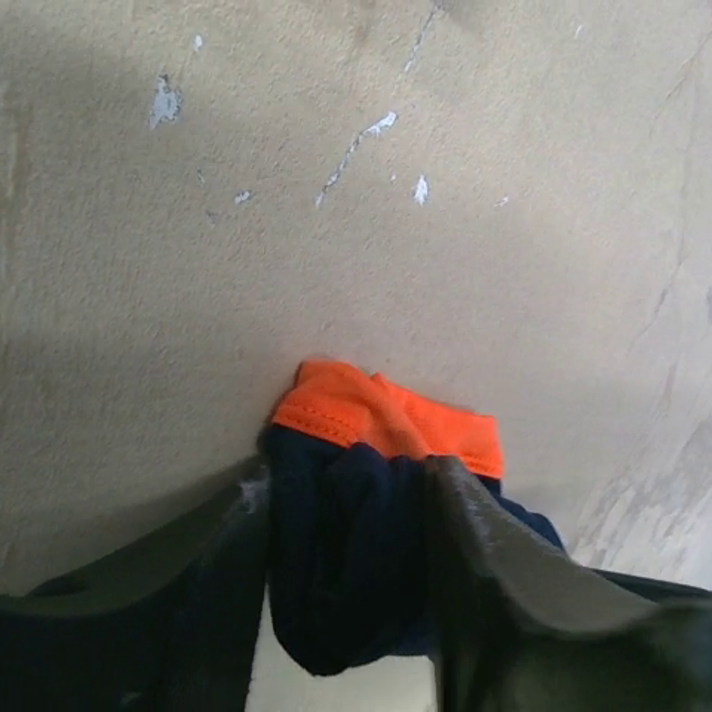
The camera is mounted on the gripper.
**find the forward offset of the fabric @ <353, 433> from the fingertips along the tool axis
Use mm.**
6 millimeters

